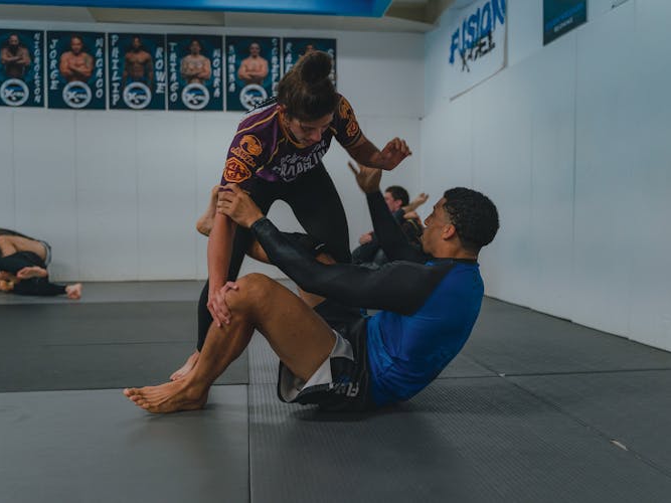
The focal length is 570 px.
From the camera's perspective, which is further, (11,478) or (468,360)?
(468,360)

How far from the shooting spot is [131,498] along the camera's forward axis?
1.44m

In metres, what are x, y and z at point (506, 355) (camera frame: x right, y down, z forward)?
(0.96, 0.59, 3.20)

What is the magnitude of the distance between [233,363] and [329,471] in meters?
1.47

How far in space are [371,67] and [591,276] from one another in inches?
200

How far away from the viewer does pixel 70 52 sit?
7516 millimetres

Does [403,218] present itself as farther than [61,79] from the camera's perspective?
No

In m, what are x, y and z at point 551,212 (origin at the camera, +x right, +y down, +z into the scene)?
(1.75, -0.31, 4.60)

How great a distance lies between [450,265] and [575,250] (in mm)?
2809

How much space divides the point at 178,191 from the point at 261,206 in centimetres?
578

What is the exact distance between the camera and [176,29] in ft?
25.0

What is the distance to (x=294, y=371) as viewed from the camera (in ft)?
6.47

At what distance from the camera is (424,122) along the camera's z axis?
26.6 feet

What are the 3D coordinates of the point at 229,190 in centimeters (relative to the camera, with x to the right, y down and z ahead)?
(-35, -20, 190)

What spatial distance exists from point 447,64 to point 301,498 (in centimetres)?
663

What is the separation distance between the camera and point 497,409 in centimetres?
221

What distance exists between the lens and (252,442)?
184 centimetres

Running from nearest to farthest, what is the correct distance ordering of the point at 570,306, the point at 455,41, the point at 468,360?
1. the point at 468,360
2. the point at 570,306
3. the point at 455,41

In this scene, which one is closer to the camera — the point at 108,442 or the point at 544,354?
the point at 108,442

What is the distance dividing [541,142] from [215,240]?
143 inches

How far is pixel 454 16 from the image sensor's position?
22.9ft

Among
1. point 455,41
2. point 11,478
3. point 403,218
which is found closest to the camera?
point 11,478

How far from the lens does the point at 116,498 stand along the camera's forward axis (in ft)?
4.73
